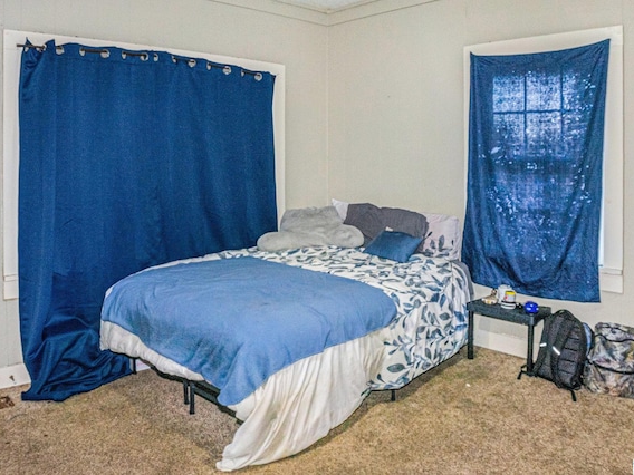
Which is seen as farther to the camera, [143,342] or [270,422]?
[143,342]

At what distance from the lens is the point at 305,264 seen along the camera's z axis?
355 centimetres

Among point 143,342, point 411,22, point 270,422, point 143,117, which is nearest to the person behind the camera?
point 270,422

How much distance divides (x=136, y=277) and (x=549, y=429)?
240cm

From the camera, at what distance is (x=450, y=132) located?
161 inches

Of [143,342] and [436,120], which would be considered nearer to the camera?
[143,342]

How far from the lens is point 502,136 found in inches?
146

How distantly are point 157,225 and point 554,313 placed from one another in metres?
2.62

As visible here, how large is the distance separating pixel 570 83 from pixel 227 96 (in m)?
2.35

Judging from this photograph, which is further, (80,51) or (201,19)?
(201,19)

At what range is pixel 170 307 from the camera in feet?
9.01

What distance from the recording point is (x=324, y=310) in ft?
8.56

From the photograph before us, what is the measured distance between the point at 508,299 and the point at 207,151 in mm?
2323

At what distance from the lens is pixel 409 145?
14.3 feet

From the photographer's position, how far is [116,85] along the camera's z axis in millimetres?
3470

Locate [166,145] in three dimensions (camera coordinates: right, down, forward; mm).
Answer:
(-1027, -630, 3739)

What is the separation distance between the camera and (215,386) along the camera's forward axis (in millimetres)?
2399

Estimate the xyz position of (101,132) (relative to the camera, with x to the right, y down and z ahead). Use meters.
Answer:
(-1.36, -0.66, 3.43)

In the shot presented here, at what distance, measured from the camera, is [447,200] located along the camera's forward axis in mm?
4142

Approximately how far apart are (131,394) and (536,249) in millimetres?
2695

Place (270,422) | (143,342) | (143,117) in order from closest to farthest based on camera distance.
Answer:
(270,422) → (143,342) → (143,117)

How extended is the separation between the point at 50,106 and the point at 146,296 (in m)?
1.30

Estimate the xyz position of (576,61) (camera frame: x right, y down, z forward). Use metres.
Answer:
(1.59, -1.08, 3.34)
